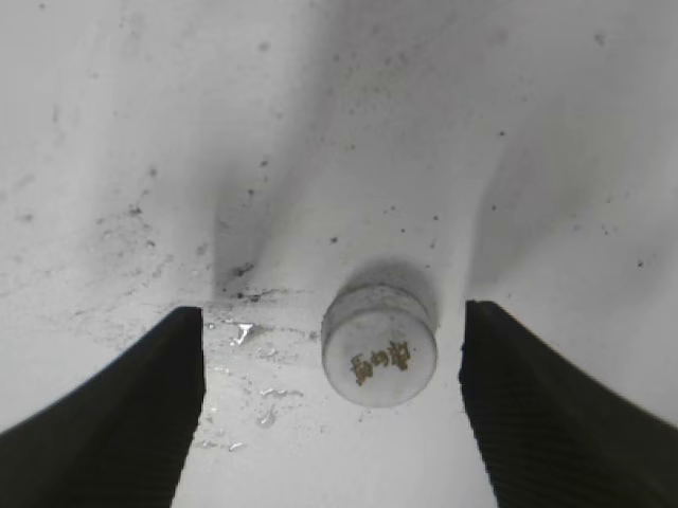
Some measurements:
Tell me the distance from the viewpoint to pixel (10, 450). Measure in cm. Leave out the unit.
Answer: 6.7
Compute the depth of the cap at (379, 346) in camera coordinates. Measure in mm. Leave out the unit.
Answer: 125
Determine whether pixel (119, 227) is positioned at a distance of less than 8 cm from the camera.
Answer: No.
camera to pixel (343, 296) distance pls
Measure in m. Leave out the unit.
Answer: 0.132
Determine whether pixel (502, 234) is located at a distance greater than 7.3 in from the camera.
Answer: No.
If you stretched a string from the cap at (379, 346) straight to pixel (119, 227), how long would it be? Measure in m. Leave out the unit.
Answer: 0.069
